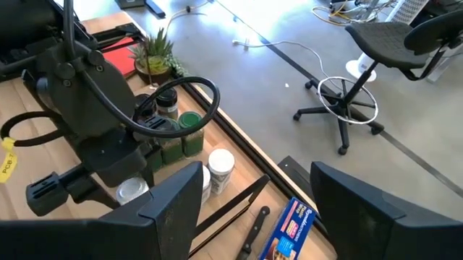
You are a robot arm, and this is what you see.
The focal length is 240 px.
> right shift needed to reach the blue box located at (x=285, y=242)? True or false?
true
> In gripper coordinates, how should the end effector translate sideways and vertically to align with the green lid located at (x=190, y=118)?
It's 3.8 inches to the left and 3.1 inches down in the gripper's frame.
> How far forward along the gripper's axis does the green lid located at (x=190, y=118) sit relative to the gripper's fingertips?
Roughly 13.0 inches ahead of the tips.
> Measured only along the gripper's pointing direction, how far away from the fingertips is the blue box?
9.4 inches or so.
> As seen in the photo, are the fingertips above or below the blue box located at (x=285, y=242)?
The fingertips appear above the blue box located at (x=285, y=242) in the photo.
